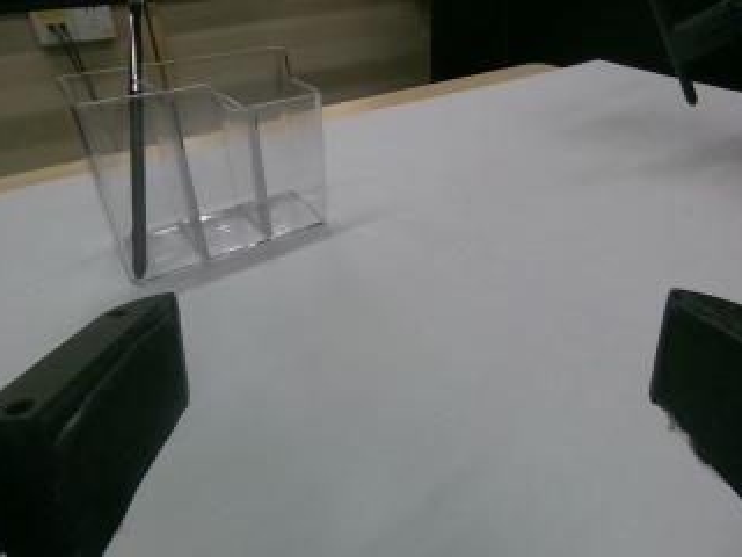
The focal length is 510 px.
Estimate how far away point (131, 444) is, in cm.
7.2
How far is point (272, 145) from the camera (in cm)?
28.5
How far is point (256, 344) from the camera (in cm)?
24.6
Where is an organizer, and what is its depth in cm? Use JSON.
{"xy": [223, 114], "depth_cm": 26.1}
